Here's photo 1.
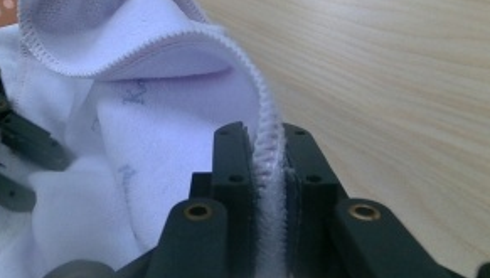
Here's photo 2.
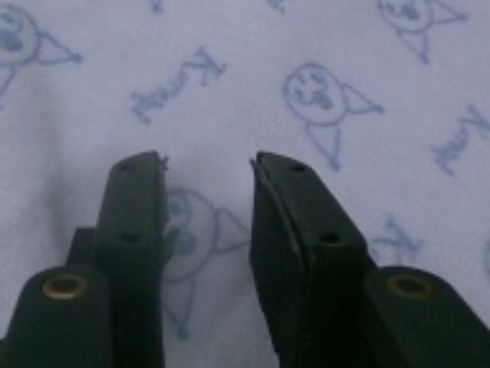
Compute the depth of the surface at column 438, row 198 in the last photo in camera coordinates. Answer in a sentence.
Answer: Measured from the camera, the surface at column 438, row 198 in the last photo is 160 mm away.
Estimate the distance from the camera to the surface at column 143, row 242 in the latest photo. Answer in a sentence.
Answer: The depth at the surface at column 143, row 242 in the latest photo is 75 mm.
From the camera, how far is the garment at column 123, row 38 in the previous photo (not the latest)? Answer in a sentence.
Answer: In camera coordinates, the garment at column 123, row 38 in the previous photo (not the latest) has a depth of 155 mm.
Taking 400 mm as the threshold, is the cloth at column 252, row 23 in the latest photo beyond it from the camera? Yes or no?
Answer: No
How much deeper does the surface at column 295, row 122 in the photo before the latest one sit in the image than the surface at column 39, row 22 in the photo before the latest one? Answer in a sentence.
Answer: Subtracting the depth of the surface at column 39, row 22 in the photo before the latest one from that of the surface at column 295, row 122 in the photo before the latest one gives 47 mm.
